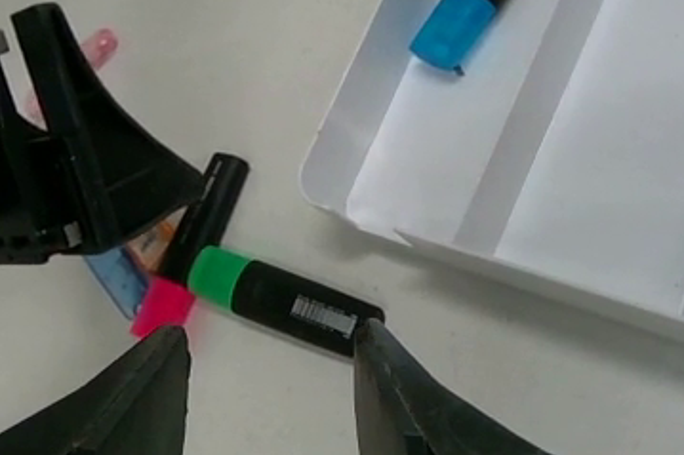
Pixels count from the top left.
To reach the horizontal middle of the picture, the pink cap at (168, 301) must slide right.
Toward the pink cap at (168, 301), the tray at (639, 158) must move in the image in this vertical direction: down.
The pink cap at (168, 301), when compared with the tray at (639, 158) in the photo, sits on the left.
